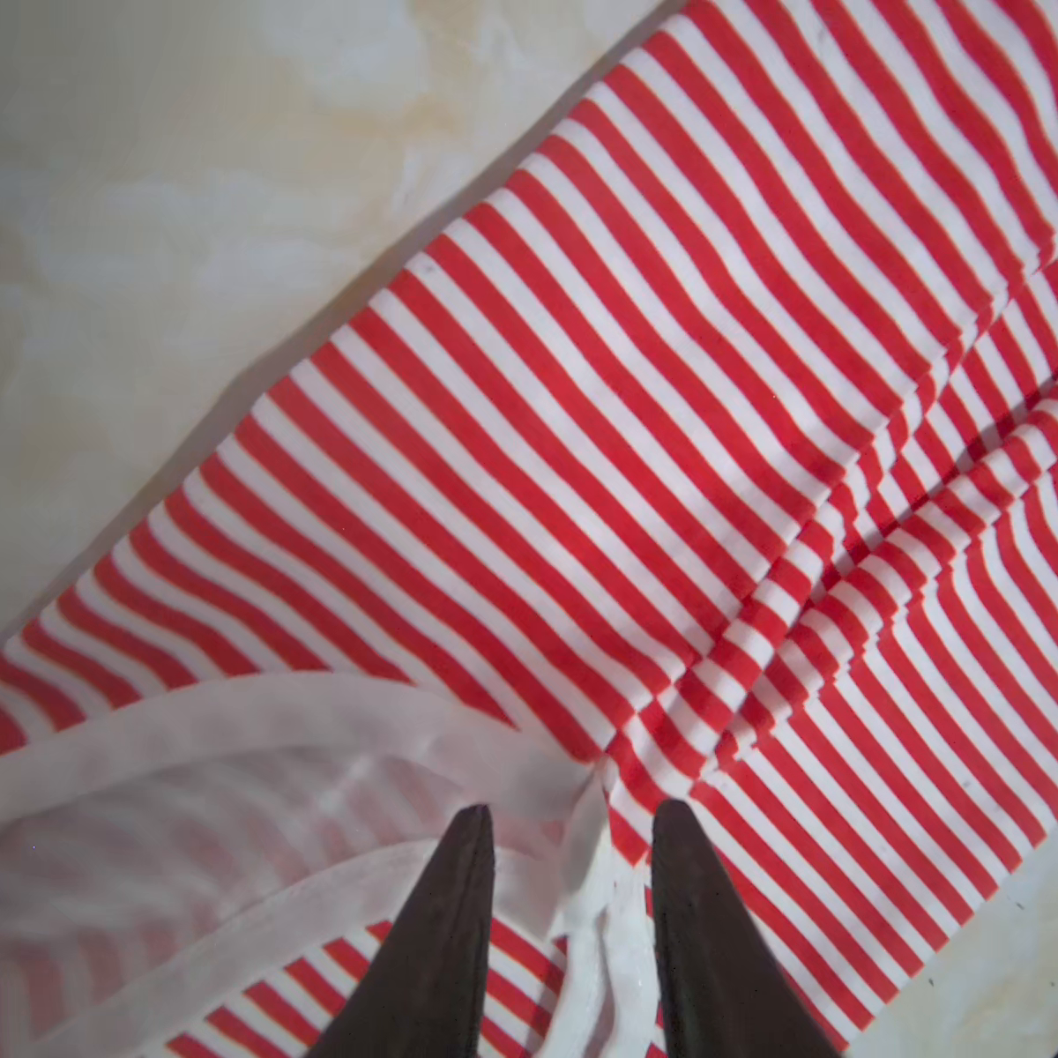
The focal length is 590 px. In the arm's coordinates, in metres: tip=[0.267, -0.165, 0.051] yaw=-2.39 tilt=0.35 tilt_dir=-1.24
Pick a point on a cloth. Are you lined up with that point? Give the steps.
Cloth: pixel (807, 468)
Where the gripper would land: (533, 748)
Offset right in the picture ≈ 0.060 m
Offset up in the picture ≈ 0.054 m
Picture right, in the arm's axes = (cos(yaw), sin(yaw)) = (cos(-2.39), sin(-2.39)) = (-0.731, -0.683)
Picture up, in the arm's axes = (-sin(yaw), cos(yaw)) = (0.683, -0.731)
Move = offset right × picture right + offset up × picture up = 0.060 × (-0.731, -0.683) + 0.054 × (0.683, -0.731) = (-0.007, -0.080) m
Goal = tip + move = (0.267, -0.165) + (-0.007, -0.080) = (0.260, -0.245) m
Distance to move = √((-0.007)² + (-0.080)²) = 0.080 m
Lined up (within 0.02 m)? 0.080 ≥ 0.02, so no
